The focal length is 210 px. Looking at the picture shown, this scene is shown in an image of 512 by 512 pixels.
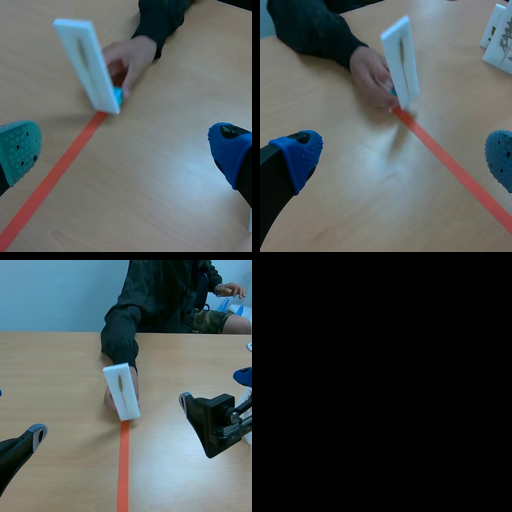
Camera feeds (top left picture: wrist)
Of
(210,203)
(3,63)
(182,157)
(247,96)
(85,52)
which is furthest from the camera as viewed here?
(3,63)

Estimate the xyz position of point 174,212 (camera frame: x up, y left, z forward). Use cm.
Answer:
(-12.5, -7.0, 29.1)

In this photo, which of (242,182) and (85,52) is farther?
(85,52)

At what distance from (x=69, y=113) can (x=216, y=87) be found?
284 mm

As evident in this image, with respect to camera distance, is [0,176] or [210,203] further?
[210,203]

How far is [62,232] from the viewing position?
0.943ft

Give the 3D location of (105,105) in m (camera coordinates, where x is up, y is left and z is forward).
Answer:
(0.034, 0.034, 0.345)

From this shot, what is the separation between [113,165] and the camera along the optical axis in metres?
0.329

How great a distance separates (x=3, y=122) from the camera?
374mm

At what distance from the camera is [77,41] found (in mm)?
262

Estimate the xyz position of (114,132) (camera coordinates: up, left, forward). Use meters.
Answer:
(-0.011, 0.019, 0.355)

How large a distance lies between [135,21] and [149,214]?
42.7cm

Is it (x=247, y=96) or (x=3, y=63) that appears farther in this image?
(x=3, y=63)

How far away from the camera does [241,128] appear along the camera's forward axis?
0.296 ft

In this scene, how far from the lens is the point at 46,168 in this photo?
13.05 inches

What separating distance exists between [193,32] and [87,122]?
1.070ft

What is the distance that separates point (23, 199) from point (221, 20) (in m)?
0.563

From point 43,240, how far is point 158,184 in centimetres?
17.4

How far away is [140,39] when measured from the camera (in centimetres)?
37.4

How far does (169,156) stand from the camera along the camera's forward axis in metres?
0.331

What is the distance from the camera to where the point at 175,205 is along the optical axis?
295mm

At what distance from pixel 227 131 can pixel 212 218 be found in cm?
24.5

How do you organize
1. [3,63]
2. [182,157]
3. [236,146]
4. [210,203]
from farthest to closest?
[3,63], [182,157], [210,203], [236,146]
